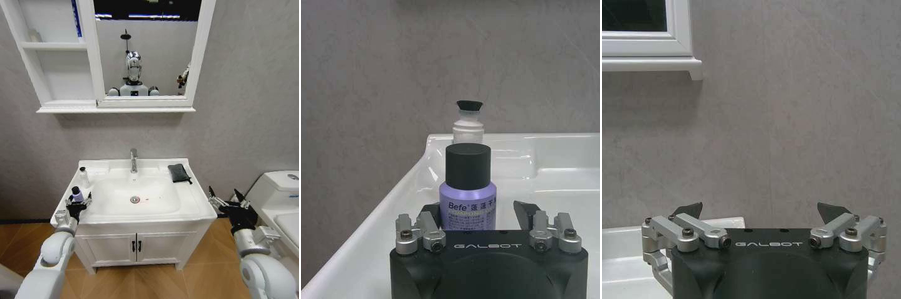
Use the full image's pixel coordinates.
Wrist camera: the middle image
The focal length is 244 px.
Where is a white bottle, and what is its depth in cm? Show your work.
Pixel: (469, 128)
Opposite edges: (454, 122), (479, 121)
Size in pixels = √((479 − 454)² + (122 − 121)²) = 25 px
Physical size ≈ 3.1 cm
Depth = focal length × physical size / size in pixels = 244 × 3.1 / 25 = 30.3 cm
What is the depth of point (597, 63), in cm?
45.8
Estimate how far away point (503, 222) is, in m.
0.332
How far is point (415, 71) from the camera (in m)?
0.489
